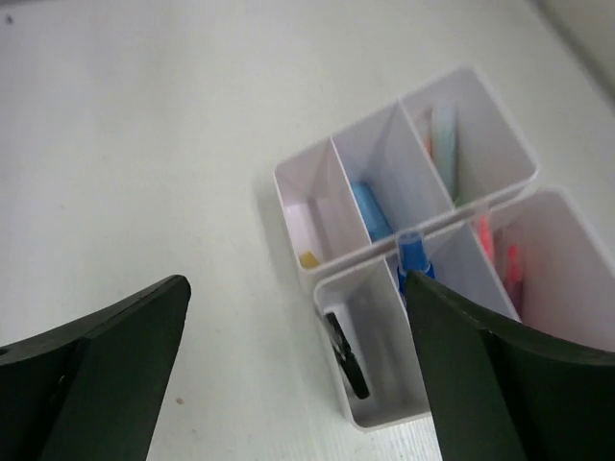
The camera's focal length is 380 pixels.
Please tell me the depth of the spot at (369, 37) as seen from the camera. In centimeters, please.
The distance from the camera to the spot at (369, 37) is 45.7 centimeters.
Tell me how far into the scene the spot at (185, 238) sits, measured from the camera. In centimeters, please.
The z-distance from the camera to the spot at (185, 238) is 34.8 centimeters.
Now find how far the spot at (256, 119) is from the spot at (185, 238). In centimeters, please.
The direct distance between the spot at (185, 238) and the spot at (256, 119) works out to 15.0 centimeters.
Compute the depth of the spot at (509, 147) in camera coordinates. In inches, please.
From the lens, the spot at (509, 147) is about 9.2 inches away.
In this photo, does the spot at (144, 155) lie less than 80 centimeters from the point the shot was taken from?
yes
